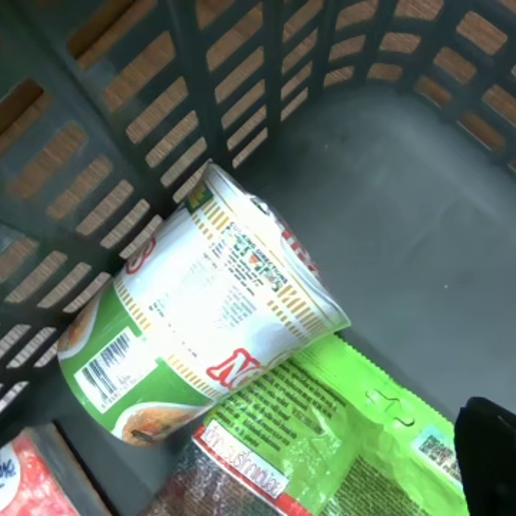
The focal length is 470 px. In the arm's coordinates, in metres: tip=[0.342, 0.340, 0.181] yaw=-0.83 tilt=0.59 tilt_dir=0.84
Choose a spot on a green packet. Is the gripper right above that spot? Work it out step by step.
Green packet: at (323, 443)
Spot straight below the gripper: (238, 374)
Error right in the image ≈ 0.040 m
Error up in the image ≈ -0.039 m
Image right, in the arm's axes = (cos(yaw), sin(yaw)) = (cos(-0.83), sin(-0.83)) = (0.675, -0.738)
Image up, in the arm's axes = (-sin(yaw), cos(yaw)) = (0.738, 0.675)
Move = error right × image right + error up × image up = 0.040 × (0.675, -0.738) + (-0.039) × (0.738, 0.675) = (-0.002, -0.056) m
Goal = tip + move = (0.342, 0.340) + (-0.002, -0.056) = (0.340, 0.284) m
Length of the move = √((-0.002)² + (-0.056)²) = 0.056 m
Lined up (within 0.02 m)? 0.056 ≥ 0.02, so no
